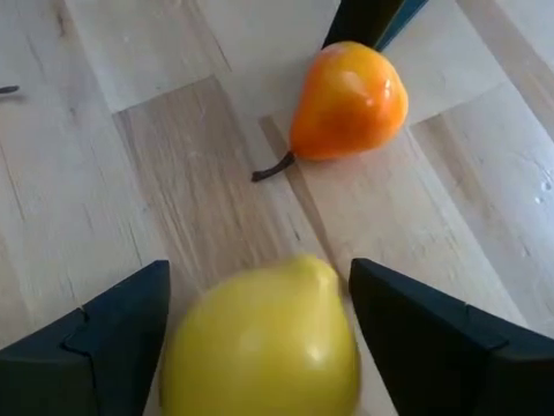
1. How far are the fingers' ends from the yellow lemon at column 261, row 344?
30 millimeters
